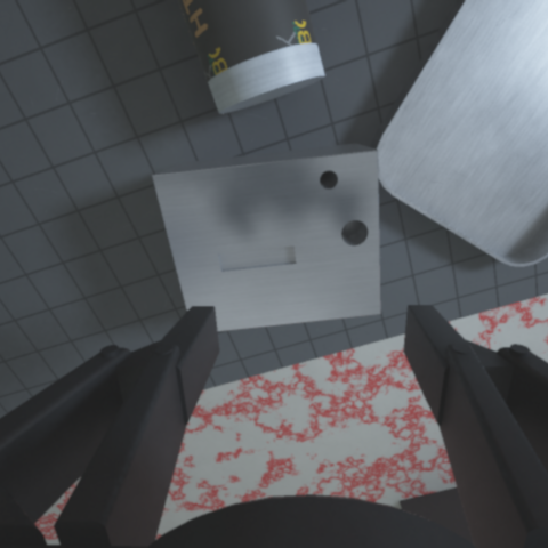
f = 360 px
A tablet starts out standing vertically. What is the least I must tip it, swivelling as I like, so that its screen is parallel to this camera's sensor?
67°.

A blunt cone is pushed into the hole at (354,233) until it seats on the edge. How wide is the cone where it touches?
1.5 cm.

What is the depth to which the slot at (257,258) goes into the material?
0.3 cm.

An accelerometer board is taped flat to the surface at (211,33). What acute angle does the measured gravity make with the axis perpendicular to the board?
35°.

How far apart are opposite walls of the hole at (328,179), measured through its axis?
1.0 cm.

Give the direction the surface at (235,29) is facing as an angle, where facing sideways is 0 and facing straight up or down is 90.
78°.

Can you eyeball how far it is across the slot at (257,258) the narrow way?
1.1 cm.

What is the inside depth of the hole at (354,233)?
2.0 cm.

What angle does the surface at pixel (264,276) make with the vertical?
90°.

